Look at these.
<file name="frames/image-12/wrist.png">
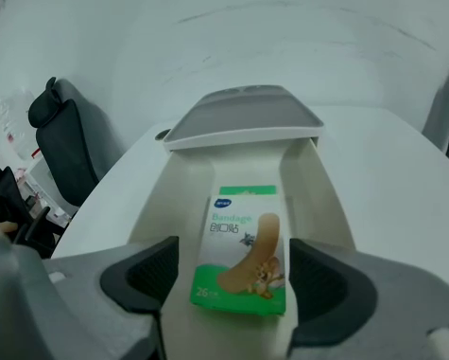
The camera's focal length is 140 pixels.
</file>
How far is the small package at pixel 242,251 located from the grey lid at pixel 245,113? 6.9 inches.
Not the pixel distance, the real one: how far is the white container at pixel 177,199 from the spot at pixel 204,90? 15.7 inches.
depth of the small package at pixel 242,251 4.7 inches.
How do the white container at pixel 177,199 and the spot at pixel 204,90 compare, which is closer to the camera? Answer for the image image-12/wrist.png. The white container at pixel 177,199.
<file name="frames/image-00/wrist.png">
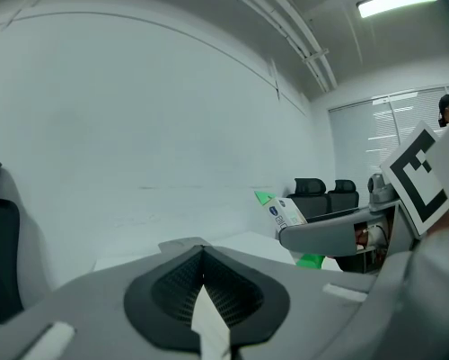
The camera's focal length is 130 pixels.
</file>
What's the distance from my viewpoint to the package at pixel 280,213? 6.1 inches.
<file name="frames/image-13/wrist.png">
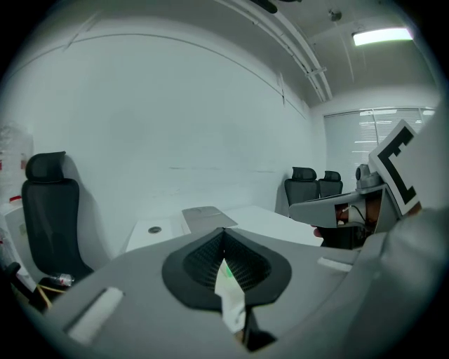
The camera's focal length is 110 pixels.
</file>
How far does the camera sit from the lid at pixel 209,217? 18.8 inches.
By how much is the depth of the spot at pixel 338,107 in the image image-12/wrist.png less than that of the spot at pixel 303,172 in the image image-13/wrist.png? 31.9 inches.
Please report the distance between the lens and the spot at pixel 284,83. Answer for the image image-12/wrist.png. 14.5 inches.
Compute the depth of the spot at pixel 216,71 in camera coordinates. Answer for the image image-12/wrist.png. 14.5 inches.
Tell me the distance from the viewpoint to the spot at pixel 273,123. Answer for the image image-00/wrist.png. 49.9 inches.
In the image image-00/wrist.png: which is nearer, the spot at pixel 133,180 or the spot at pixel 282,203 The spot at pixel 282,203.
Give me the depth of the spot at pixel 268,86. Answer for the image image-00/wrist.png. 51.8 inches.
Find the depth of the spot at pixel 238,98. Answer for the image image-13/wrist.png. 31.8 inches.
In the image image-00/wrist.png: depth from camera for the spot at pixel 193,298 3.3 inches.
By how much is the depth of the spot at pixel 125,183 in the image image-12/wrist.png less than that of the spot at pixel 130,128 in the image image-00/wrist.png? 8.8 inches.
